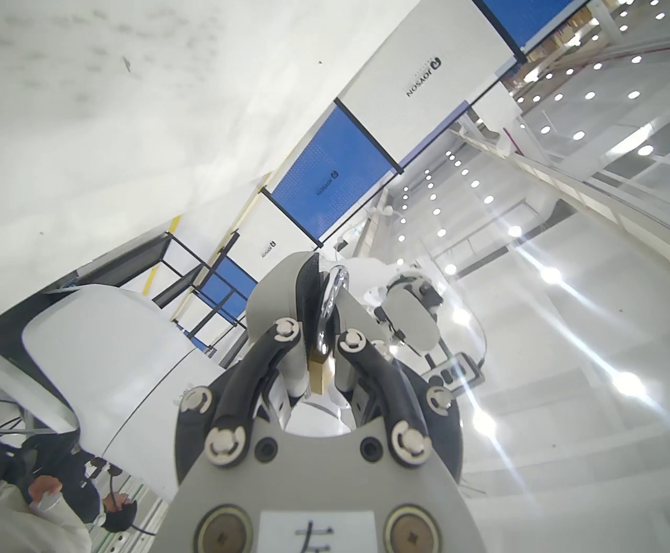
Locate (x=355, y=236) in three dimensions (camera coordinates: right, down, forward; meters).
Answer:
(0.710, -1.021, 6.228)

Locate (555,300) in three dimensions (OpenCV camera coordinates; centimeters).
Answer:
(369.8, 37.6, 386.2)

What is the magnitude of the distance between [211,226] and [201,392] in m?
3.466

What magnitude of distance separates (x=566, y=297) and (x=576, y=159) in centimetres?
234.7

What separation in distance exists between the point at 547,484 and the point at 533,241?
3818 millimetres

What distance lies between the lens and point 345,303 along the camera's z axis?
0.111m

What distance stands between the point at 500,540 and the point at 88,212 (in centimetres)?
589.5

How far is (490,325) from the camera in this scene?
4420 millimetres

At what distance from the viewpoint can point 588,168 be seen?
12.106 feet

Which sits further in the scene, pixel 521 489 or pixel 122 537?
pixel 521 489

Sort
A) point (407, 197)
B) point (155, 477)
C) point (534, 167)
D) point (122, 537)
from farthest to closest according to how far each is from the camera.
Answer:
point (407, 197), point (534, 167), point (122, 537), point (155, 477)

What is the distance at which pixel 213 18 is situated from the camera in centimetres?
14.5

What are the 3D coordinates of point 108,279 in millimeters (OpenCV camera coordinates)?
(-1535, 16, 1689)

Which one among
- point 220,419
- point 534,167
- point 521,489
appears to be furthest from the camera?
point 534,167

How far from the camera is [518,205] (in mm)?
4665

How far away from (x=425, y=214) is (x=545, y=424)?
15.976 feet

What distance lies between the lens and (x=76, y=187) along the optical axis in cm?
16.9

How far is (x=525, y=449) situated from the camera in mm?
3595

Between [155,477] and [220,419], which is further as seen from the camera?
[155,477]

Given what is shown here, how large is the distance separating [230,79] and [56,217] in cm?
17.9

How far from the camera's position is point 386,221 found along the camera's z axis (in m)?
6.742

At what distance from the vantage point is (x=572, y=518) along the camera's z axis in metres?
2.831

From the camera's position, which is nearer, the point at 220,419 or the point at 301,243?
the point at 220,419
